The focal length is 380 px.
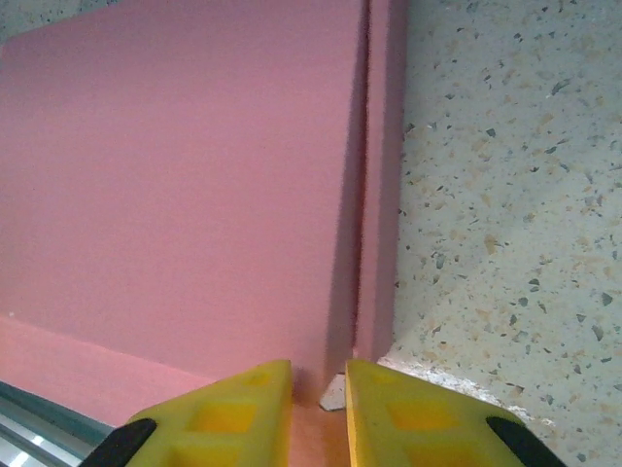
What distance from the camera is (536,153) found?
0.113 m

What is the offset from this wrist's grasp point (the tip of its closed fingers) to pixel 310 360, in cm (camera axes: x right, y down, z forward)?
(-0.2, -0.3, 0.4)

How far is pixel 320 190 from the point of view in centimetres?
10.5

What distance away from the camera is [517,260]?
0.117 meters

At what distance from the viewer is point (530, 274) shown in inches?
4.55

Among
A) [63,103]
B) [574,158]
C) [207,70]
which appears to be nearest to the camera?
[574,158]

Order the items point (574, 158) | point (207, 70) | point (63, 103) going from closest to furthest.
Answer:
point (574, 158) → point (207, 70) → point (63, 103)

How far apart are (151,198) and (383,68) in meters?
0.088

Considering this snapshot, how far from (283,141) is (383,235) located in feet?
0.135

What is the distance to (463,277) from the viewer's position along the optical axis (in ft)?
0.409

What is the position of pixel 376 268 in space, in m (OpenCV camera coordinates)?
(0.019, 0.009, 0.113)

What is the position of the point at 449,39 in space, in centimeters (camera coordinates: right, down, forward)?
(4.4, -6.4, 12.2)

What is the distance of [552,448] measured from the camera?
0.116m

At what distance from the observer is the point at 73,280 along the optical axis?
0.141 meters

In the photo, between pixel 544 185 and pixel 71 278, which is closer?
pixel 544 185

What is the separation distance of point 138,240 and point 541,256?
130mm

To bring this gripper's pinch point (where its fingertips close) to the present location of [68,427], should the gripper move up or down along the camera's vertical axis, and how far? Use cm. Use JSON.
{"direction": "down", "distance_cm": 8.9}

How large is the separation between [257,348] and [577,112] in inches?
4.42

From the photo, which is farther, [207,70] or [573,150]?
[207,70]

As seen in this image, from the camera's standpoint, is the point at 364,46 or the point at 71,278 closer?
the point at 364,46

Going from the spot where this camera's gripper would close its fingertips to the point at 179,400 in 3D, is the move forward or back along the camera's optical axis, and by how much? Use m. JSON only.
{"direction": "back", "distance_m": 0.023}

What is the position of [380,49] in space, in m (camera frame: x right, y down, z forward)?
(0.020, -0.055, 0.111)

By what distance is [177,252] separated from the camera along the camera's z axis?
0.122 metres

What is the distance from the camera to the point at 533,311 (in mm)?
116

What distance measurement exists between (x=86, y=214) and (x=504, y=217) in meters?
0.151

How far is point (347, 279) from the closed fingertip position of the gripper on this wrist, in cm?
2.7
